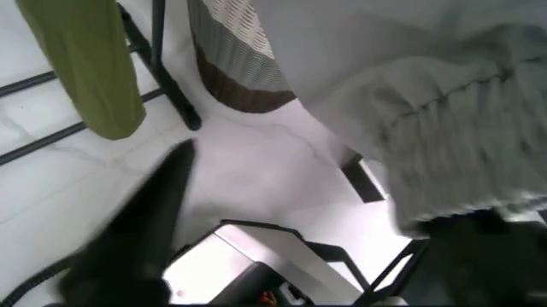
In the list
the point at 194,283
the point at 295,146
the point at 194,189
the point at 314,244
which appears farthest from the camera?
the point at 295,146

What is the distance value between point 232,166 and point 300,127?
0.268 m

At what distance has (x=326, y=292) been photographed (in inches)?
21.18

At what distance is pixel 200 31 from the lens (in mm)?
609

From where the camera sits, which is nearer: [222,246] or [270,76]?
[222,246]

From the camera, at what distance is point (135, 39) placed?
0.734 m

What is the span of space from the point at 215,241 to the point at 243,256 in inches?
2.25

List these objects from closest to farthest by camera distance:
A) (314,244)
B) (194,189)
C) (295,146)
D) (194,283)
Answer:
(194,283)
(314,244)
(194,189)
(295,146)

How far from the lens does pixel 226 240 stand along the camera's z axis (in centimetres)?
48.7

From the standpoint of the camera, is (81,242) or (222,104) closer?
(81,242)

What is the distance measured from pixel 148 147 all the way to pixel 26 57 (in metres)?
0.342

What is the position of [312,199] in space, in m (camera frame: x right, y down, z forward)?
(0.127, 0.138, 0.861)

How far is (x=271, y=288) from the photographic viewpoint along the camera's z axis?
564mm

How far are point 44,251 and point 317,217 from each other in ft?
2.227

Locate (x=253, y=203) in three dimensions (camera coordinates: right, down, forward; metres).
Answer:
(-0.051, 0.137, 0.782)

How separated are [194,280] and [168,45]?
641 mm

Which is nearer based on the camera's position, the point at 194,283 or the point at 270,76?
the point at 194,283

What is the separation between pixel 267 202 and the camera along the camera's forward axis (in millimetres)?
800

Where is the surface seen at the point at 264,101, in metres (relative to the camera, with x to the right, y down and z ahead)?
(-0.020, -0.149, 0.774)

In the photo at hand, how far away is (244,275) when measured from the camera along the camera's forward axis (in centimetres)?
49.3

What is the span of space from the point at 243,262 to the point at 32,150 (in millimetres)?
530

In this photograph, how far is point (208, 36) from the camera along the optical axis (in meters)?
0.584

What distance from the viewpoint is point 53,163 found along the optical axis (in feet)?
2.029
